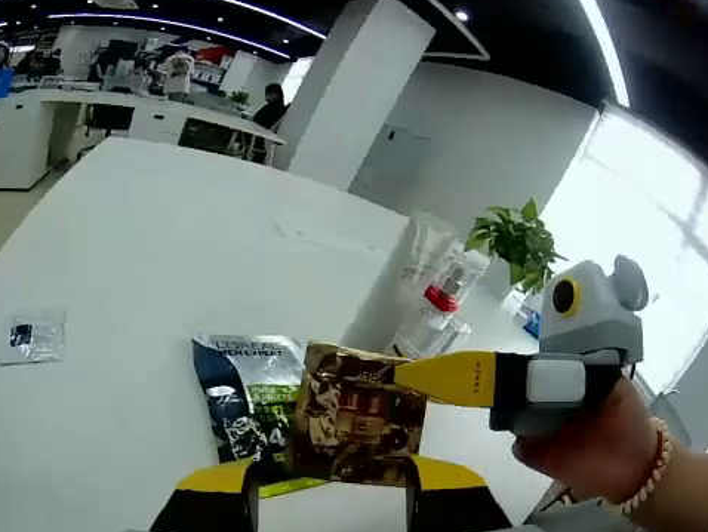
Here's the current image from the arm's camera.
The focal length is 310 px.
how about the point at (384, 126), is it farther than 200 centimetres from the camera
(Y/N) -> Y
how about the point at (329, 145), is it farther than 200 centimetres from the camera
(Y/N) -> Y
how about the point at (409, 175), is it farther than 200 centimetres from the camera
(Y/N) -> Y
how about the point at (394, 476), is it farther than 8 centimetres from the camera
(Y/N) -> Y
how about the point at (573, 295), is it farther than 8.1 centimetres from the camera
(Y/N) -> Y
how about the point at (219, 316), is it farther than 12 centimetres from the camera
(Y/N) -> Y
